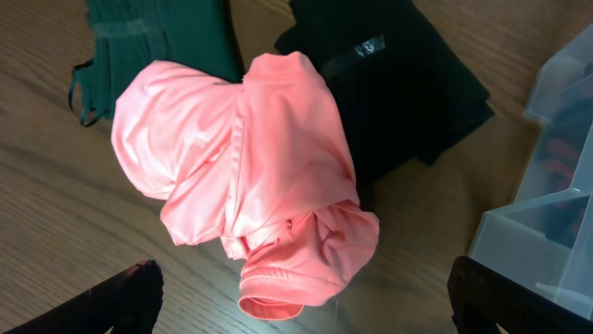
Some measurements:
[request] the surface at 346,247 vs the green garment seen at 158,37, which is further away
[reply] The green garment seen at 158,37.
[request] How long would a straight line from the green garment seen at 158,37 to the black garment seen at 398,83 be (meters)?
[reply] 0.218 metres.
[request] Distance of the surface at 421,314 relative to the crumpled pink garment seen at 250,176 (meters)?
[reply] 0.190 metres.
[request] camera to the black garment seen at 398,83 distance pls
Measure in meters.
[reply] 0.252 metres.
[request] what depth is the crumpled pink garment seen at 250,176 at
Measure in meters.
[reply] 0.225 metres.
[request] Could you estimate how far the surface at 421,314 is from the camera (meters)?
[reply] 0.260 metres.
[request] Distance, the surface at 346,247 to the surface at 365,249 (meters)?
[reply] 0.016 metres.
